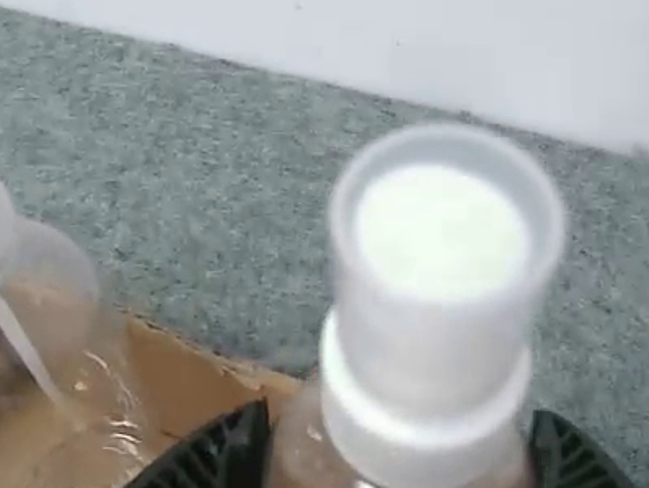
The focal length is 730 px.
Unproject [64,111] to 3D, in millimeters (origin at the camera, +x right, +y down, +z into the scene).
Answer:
(-98, -49, 285)

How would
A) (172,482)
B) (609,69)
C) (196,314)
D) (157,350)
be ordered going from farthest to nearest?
(609,69), (196,314), (157,350), (172,482)

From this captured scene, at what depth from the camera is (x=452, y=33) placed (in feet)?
0.88

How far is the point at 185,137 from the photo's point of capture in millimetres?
277

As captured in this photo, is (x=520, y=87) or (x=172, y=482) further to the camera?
(x=520, y=87)

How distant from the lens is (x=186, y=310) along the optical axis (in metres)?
0.23

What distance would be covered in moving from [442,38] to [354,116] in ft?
0.14

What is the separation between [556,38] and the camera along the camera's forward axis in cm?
25.6

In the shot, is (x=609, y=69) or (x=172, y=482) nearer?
(x=172, y=482)

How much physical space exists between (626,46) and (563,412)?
0.13 metres

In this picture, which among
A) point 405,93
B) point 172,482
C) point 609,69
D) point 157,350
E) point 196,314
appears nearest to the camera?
point 172,482

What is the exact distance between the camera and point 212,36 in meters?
0.30

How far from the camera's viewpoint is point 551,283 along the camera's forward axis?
9.33 inches

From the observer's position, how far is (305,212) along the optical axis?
256 millimetres

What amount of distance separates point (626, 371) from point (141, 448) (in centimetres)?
14.3

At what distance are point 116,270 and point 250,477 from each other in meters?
0.14

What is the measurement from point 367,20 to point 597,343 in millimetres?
142

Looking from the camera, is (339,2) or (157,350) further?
(339,2)

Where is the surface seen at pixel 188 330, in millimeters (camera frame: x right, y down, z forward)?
(-42, 27, 226)

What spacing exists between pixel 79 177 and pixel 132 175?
0.02 m

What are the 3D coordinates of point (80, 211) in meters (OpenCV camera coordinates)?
(-0.083, -0.011, 0.255)

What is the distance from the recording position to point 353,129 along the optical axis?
0.28m

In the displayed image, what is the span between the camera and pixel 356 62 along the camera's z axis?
11.45 inches
